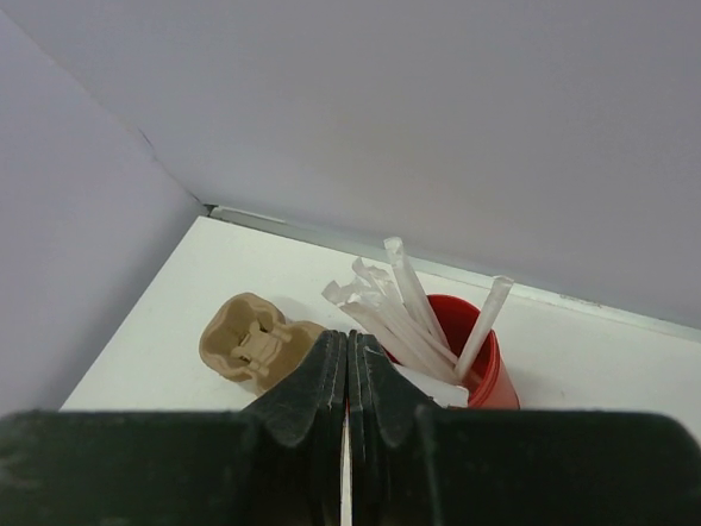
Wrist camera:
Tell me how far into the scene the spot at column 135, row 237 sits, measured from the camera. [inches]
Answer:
31.7 inches
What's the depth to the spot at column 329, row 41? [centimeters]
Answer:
38.9 centimeters
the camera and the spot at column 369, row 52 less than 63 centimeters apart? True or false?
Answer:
True
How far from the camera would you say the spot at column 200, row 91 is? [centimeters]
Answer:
55.4 centimeters
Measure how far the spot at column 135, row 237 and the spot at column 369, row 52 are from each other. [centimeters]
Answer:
59.0 centimeters
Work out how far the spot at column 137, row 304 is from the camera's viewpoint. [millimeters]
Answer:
788 millimeters
